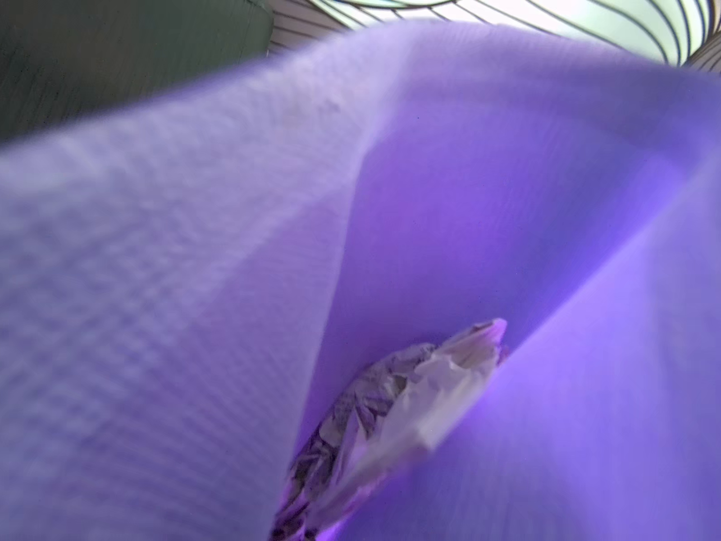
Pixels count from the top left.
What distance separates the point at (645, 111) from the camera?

About 76 mm.

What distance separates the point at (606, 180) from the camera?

About 83 mm.

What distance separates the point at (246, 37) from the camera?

About 208 mm.

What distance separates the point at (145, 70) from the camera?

About 170 mm.

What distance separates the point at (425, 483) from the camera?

About 76 mm.

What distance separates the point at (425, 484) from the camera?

About 75 mm.

